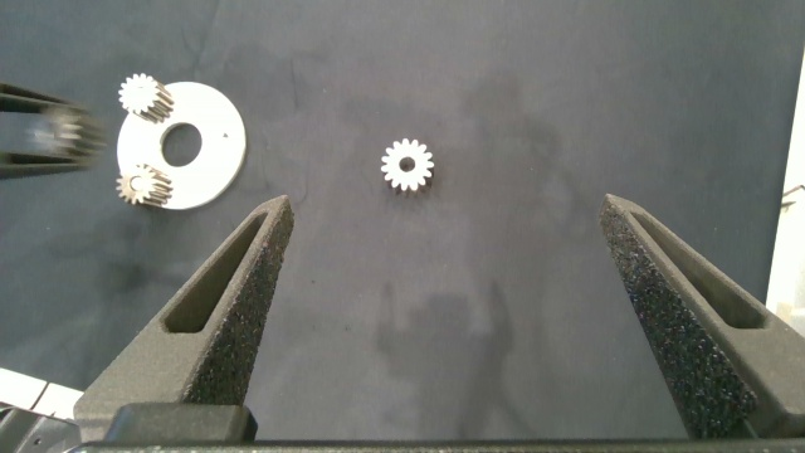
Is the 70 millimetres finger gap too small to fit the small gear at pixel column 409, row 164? no
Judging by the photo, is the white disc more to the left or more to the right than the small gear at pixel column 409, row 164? left
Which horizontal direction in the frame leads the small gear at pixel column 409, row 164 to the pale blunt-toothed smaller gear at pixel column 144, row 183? left
